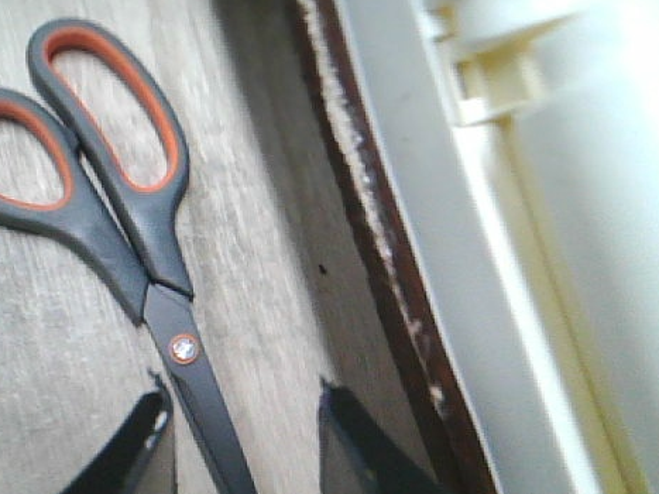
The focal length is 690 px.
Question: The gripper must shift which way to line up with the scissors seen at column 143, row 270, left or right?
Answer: left

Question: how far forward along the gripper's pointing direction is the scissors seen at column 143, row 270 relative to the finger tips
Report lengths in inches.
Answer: 4.7

